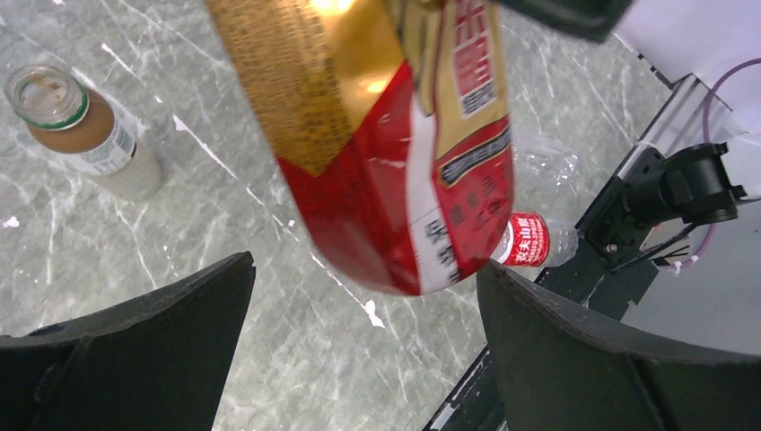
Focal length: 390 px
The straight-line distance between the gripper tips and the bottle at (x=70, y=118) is 0.24 m.
